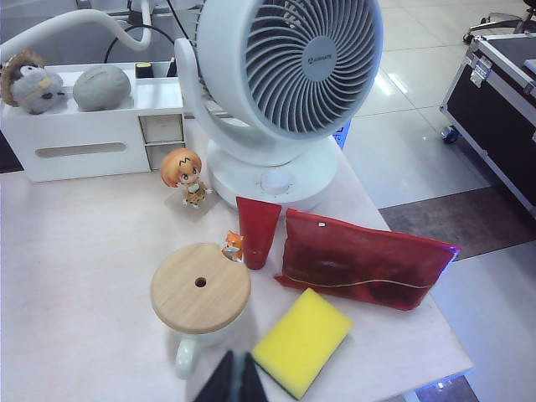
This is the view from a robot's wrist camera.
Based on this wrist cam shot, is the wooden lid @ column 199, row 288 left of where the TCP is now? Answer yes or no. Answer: yes
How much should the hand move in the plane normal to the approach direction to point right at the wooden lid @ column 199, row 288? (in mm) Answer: The in-plane displacement from the gripper axis to the wooden lid @ column 199, row 288 amounts to 72 millimetres to the left and 194 millimetres down.
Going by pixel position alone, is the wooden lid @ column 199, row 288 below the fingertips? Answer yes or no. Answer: No.
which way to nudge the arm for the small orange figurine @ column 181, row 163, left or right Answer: To center on the small orange figurine @ column 181, row 163, the arm must translate left.
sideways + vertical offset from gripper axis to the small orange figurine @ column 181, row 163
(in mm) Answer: The alignment correction needed for the small orange figurine @ column 181, row 163 in the gripper frame is 118 millimetres to the left and 119 millimetres down.
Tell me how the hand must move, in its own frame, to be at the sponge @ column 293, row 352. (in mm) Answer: In the end effector's own frame, reaching the sponge @ column 293, row 352 takes a move of 27 millimetres to the right, 265 millimetres down and 220 millimetres forward.
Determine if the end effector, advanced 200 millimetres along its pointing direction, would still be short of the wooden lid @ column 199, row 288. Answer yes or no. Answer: yes
